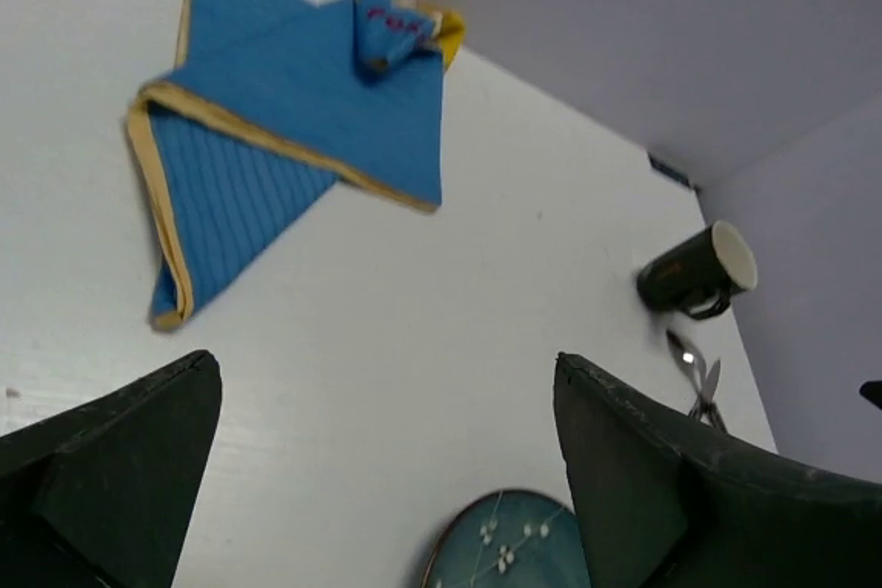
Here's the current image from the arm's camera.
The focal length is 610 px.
As seen from the wrist camera, should the cloth at (291,96) be pushed left or right so that it lines up with the gripper?
1) left
2) right
2)
Advancing 700 mm: do the gripper fingertips pass the cloth at (291,96)?
1) No
2) Yes
2)
